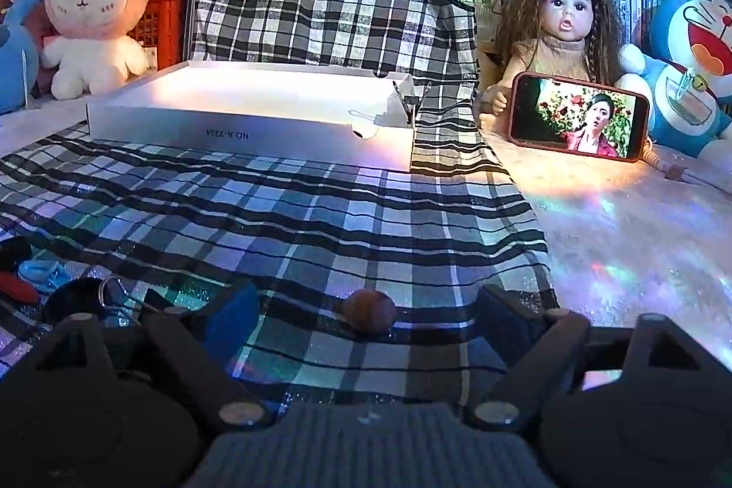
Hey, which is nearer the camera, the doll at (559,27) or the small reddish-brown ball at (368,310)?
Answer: small reddish-brown ball
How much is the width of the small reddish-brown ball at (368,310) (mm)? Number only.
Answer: 22
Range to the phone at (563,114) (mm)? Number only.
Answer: 438
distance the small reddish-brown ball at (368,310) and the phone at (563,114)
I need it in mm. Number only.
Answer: 355
